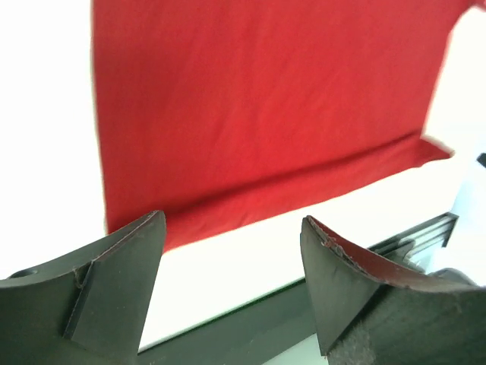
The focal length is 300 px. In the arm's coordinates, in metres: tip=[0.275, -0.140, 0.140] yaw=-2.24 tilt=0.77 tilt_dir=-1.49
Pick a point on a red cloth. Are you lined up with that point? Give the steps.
Red cloth: at (247, 112)
Spot straight below the gripper: (149, 159)
Offset right in the image: about 0.095 m
Offset up in the image: about 0.030 m
Image right, in the arm's axes = (cos(yaw), sin(yaw)) = (cos(-2.24), sin(-2.24)) = (-0.620, -0.784)
Image up, in the arm's axes = (-sin(yaw), cos(yaw)) = (0.784, -0.620)
Move = offset right * image right + offset up * image up = 0.095 * (-0.620, -0.784) + 0.030 * (0.784, -0.620) = (-0.035, -0.093) m
Target = tip + move = (0.275, -0.140) + (-0.035, -0.093) = (0.240, -0.233) m
Length of the move = sqrt((-0.035)^2 + (-0.093)^2) = 0.099 m
Lined up (within 0.02 m)? 0.099 >= 0.02, so no
